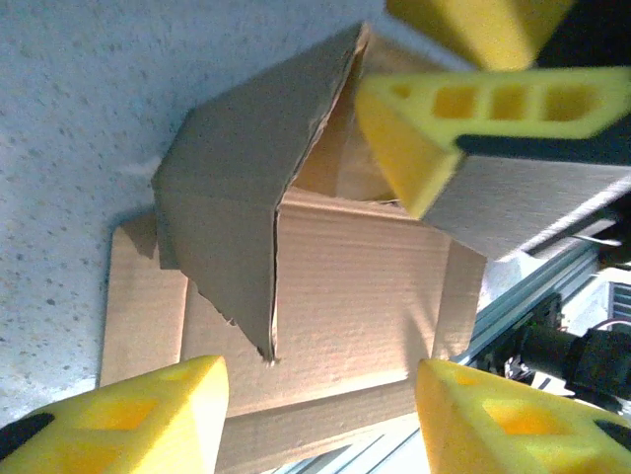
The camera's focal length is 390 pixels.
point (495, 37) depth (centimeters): 13
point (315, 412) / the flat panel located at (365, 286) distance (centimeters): 12
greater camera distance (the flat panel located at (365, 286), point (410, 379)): point (410, 379)
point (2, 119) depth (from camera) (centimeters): 19
